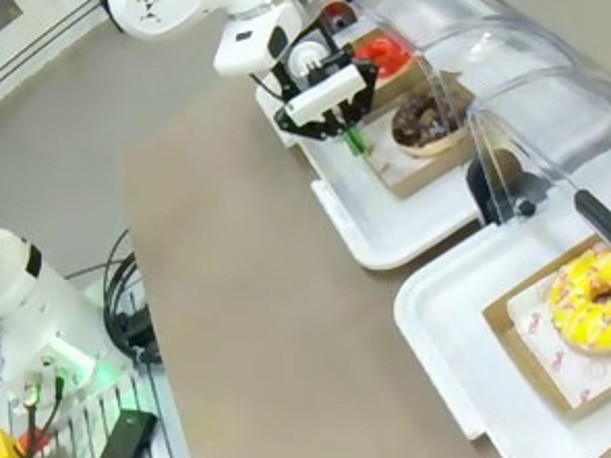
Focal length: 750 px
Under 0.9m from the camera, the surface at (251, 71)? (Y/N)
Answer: Y.
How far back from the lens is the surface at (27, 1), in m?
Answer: 4.04m.
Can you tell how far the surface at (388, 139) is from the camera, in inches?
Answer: 34in.
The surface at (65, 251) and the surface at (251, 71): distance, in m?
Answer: 2.20m.
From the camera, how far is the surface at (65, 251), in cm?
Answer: 272cm.
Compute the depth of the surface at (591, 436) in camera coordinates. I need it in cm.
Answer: 52cm.
